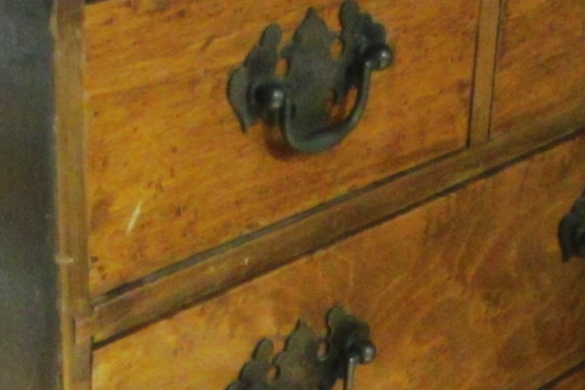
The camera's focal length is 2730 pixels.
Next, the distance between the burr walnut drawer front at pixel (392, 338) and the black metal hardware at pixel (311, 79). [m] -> 0.17m
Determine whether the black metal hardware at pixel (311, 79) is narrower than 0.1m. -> Yep
